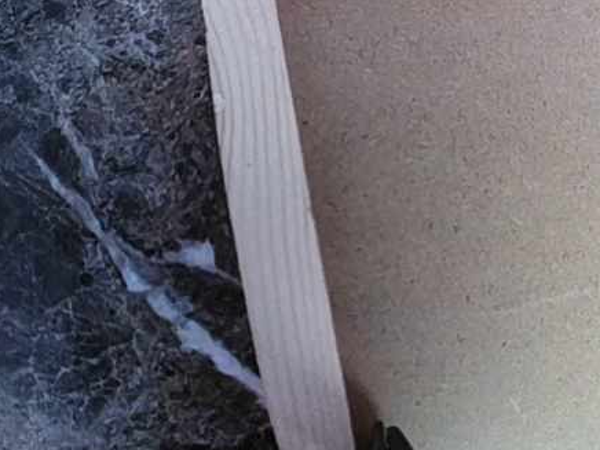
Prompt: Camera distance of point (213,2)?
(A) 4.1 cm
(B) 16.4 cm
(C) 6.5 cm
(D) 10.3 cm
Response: D

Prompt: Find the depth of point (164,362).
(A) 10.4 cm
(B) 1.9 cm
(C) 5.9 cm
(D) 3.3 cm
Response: A

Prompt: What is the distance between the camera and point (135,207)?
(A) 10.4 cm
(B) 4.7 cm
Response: A

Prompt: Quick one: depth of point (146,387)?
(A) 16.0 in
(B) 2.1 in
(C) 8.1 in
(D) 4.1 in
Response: D

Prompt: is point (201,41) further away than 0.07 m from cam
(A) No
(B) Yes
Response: B

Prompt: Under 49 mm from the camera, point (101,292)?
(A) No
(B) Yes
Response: A

